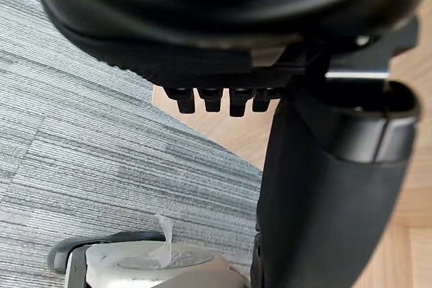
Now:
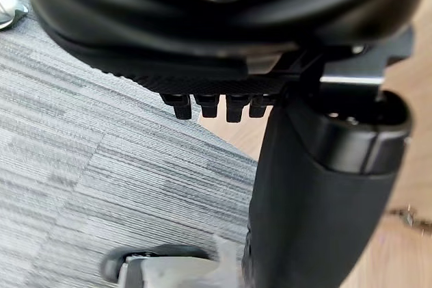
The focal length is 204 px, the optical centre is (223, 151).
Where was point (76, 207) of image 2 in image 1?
[16, 200]
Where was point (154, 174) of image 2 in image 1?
[106, 161]
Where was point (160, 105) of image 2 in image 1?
[109, 83]
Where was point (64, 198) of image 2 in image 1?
[2, 191]
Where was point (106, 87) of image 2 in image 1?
[42, 63]
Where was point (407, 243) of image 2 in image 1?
hidden
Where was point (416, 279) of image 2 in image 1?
hidden
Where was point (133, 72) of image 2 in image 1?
on the gripper
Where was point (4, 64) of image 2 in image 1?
out of view
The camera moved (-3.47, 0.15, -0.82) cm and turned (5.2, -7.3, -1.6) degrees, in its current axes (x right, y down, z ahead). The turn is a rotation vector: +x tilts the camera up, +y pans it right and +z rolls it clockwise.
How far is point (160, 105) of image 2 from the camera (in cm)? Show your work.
In image 1: (109, 83)
Lens distortion: small
Without the rotation = (109, 83) rotated by (-5.2, 7.3, 1.6) degrees = (145, 104)
Disparity in x = 145 - 160 = -15 px
Pixels from centre = 145 - 223 = -78 px
Depth = (focal length * move right - pixels from centre * move ahead) / disparity = (204 * (-3.47) - (-78) * (-0.82)) / (-15) = (-707.88 - 63.96) / (-15) = -771.84 / (-15) = 51.5 cm
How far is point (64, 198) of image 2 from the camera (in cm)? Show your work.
In image 1: (2, 191)
Lens distortion: too large to triangulate
Estimated depth ≈ 41.6 cm
